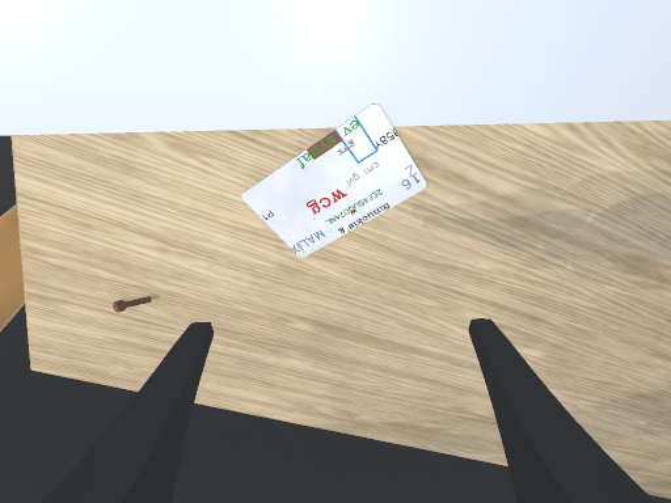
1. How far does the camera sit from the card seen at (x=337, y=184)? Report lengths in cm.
19.8
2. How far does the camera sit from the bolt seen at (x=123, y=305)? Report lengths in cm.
24.7
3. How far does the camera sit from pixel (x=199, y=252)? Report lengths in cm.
22.7
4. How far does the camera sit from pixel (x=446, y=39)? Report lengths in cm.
15.8
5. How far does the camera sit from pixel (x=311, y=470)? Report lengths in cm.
237.9
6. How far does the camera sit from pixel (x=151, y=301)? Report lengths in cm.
25.3
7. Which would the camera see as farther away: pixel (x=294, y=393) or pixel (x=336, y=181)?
pixel (x=294, y=393)
